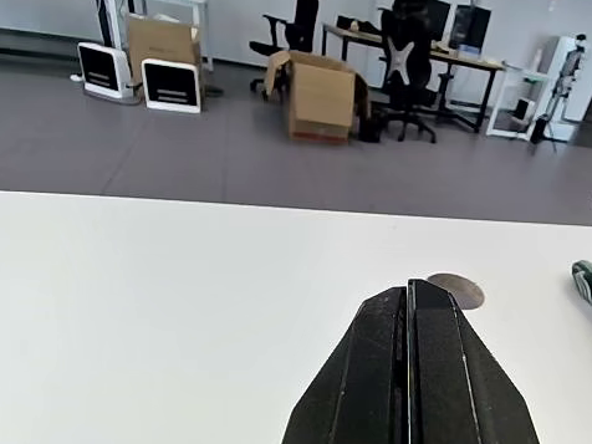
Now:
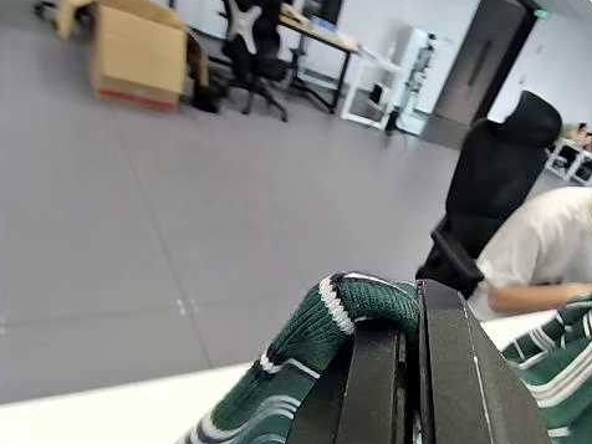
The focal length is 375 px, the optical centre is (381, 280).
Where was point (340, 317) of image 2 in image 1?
moved
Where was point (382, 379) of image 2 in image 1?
on the gripper
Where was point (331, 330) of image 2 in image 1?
moved
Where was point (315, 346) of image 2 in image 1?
moved
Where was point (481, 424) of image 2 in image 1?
on the gripper
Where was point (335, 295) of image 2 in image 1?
moved
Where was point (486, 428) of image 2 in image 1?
on the gripper
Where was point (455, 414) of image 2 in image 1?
on the gripper
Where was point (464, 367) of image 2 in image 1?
on the gripper
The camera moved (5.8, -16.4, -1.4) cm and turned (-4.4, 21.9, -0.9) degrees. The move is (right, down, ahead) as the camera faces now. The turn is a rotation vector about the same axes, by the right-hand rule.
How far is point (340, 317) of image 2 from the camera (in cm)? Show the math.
In image 1: it moved, so can't triangulate
Estimated depth ≈ 7.5 cm
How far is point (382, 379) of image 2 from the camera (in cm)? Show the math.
In image 1: it moves with the camera, so can't triangulate
Estimated depth ≈ 6.5 cm
